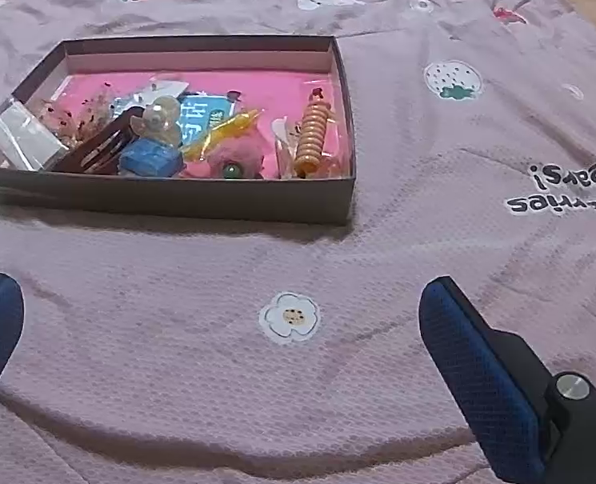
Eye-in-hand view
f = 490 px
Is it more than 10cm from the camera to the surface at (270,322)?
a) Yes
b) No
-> a) Yes
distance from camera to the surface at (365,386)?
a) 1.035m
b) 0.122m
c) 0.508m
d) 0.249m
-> d) 0.249m
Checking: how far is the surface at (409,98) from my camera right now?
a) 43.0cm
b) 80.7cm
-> a) 43.0cm
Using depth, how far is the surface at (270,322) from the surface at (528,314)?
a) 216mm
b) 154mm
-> b) 154mm
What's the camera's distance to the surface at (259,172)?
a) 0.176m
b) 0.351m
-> b) 0.351m
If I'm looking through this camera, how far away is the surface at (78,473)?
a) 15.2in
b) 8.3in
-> b) 8.3in
